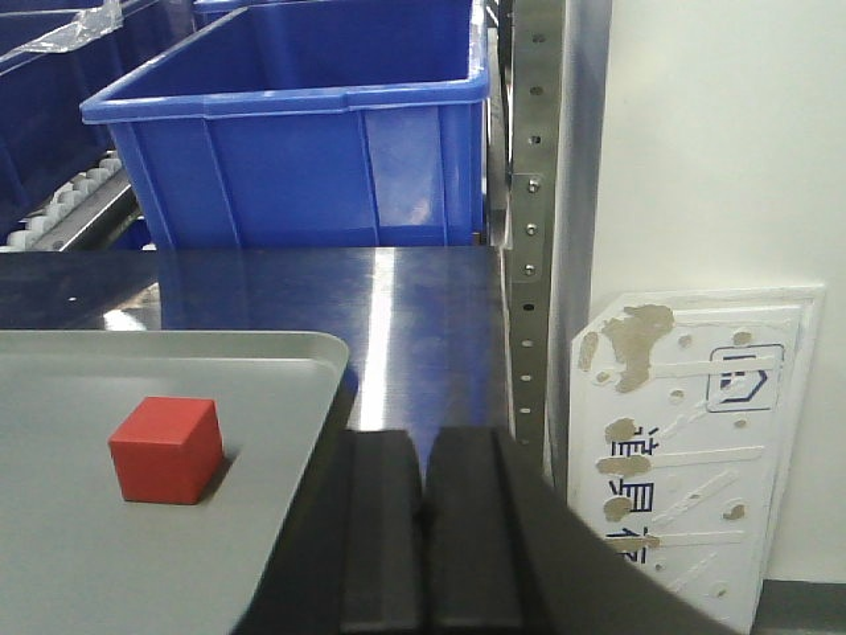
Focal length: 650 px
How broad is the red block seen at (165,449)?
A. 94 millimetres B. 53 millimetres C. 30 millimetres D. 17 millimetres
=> B
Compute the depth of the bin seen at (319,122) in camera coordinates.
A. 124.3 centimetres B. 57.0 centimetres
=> B
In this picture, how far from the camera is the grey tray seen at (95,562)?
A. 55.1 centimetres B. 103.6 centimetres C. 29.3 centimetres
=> C
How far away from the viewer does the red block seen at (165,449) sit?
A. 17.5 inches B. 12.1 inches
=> B
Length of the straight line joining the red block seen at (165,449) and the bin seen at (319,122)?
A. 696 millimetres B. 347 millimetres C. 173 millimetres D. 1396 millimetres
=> B
